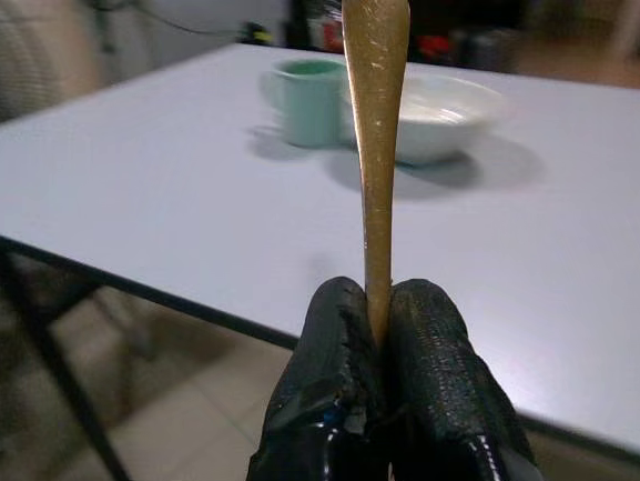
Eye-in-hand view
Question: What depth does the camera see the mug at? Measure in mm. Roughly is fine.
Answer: 430 mm

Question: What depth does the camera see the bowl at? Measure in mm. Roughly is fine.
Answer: 464 mm

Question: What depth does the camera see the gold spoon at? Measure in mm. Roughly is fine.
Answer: 94 mm

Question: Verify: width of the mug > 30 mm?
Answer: yes

